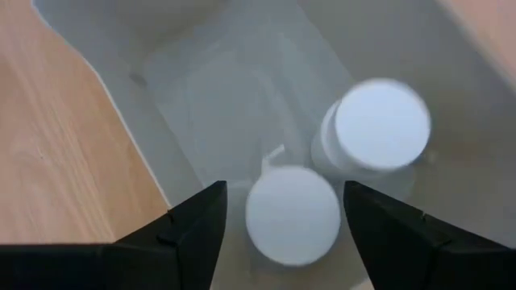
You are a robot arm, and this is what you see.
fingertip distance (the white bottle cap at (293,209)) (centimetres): 1.5
